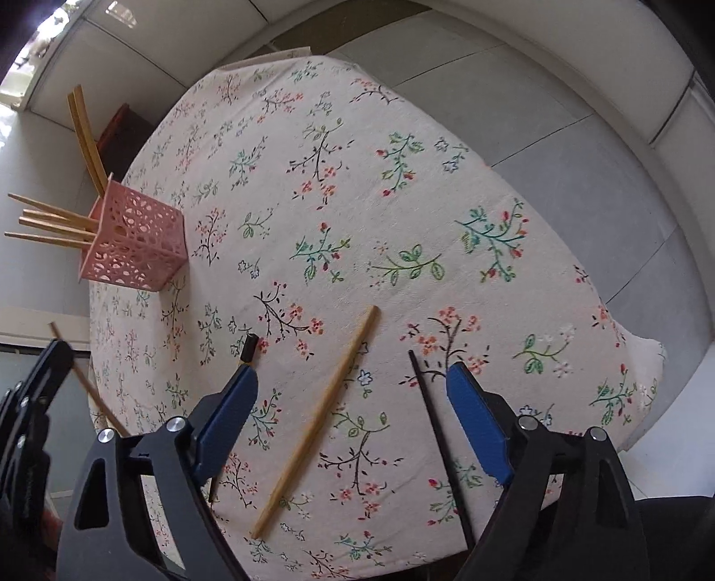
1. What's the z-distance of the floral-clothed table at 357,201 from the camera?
About 17.6cm
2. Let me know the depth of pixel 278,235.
About 19.5cm
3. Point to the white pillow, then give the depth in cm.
The camera can't see the white pillow from here.
